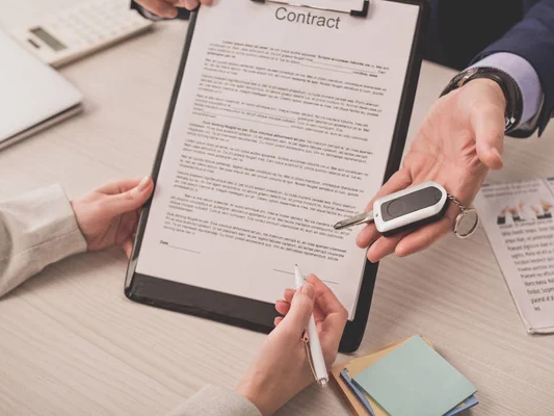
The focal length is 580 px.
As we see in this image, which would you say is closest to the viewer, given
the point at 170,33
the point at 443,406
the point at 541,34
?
the point at 443,406

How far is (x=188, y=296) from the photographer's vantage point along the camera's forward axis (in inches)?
30.5

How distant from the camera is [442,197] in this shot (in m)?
0.70

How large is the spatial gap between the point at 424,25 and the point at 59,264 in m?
0.61

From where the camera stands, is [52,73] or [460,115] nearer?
[460,115]

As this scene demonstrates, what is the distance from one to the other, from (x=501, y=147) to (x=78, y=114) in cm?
70

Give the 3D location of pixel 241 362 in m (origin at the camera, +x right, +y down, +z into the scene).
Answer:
(-0.04, 0.19, 0.73)

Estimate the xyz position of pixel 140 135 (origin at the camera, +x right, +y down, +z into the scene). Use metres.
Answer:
(-0.23, -0.12, 0.98)

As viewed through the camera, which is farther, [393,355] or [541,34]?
[541,34]

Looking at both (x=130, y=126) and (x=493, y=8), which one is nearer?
(x=130, y=126)

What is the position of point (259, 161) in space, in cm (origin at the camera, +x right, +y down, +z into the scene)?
(-2, -6, 80)

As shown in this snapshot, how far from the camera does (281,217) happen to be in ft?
2.56

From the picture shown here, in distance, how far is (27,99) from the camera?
986 mm

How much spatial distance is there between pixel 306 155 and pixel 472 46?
30.9 inches

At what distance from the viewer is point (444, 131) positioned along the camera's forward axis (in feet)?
2.82

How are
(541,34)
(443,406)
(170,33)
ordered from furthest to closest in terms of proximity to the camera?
(170,33) > (541,34) > (443,406)

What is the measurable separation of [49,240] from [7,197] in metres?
0.16

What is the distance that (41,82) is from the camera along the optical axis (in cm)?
101

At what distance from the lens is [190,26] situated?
0.86m

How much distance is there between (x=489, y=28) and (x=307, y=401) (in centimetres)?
103

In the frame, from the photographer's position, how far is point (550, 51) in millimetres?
964

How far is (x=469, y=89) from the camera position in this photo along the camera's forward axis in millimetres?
854

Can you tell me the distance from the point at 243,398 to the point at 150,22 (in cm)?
79
